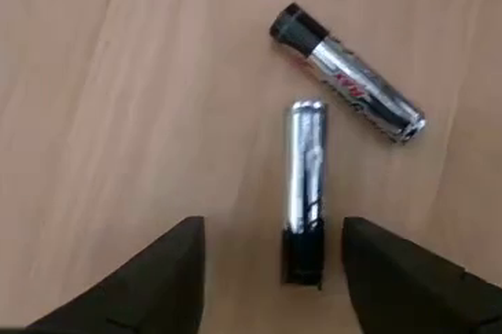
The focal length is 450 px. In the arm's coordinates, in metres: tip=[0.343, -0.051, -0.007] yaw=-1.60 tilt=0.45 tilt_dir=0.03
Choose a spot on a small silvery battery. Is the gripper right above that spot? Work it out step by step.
Small silvery battery: pixel (307, 184)
Spot straight below the gripper: (282, 238)
Gap right in the picture ≈ 0.006 m
Gap up in the picture ≈ 0.013 m
Picture right, in the arm's axes = (cos(yaw), sin(yaw)) = (cos(-1.60), sin(-1.60)) = (-0.029, -1.000)
Picture up, in the arm's axes = (-sin(yaw), cos(yaw)) = (1.000, -0.029)
Move = gap right × picture right + gap up × picture up = 0.006 × (-0.029, -1.000) + 0.013 × (1.000, -0.029) = (0.013, -0.006) m
New position = tip + move = (0.343, -0.051) + (0.013, -0.006) = (0.356, -0.057) m
Distance to move = √(0.013² + (-0.006)²) = 0.014 m
Lined up (within 0.02 m)? 0.014 < 0.02, so yes
